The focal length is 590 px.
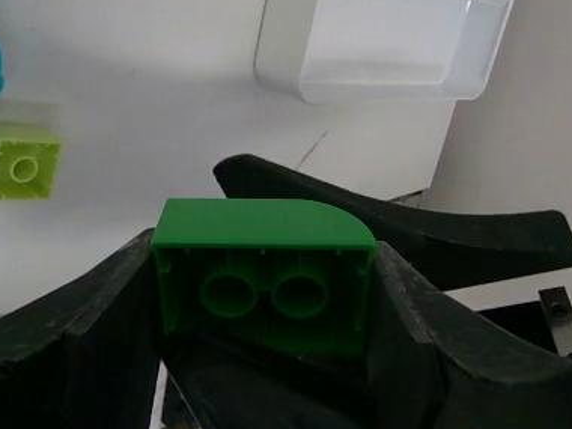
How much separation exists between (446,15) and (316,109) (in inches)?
6.86

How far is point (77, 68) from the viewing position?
29.7cm

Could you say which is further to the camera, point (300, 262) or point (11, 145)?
point (11, 145)

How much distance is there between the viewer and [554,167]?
23.87 inches

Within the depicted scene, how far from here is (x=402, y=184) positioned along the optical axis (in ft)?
2.010

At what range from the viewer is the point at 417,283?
0.112 m

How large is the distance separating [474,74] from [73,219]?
0.395 m

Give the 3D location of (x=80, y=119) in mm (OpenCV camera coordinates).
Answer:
(-109, -50, 311)

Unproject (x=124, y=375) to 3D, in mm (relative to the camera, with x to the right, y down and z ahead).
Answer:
(-11, 11, 41)

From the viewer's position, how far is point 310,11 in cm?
34.4

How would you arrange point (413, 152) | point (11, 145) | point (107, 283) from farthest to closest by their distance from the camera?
point (413, 152)
point (11, 145)
point (107, 283)

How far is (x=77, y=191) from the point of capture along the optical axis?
33.0 centimetres

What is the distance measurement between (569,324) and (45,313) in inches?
6.74

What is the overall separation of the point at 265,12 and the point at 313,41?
5.8cm

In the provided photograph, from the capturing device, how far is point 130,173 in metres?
0.351

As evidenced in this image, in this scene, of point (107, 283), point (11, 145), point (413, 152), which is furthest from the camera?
point (413, 152)

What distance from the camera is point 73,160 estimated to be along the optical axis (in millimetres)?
319

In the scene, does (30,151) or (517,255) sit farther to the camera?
(30,151)

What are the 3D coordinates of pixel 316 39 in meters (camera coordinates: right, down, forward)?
(0.022, -0.125, 0.416)

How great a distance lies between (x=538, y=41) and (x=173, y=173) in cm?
42.2

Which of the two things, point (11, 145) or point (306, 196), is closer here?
point (306, 196)

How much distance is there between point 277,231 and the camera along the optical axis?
12.8cm

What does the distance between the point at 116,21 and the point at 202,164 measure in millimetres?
117
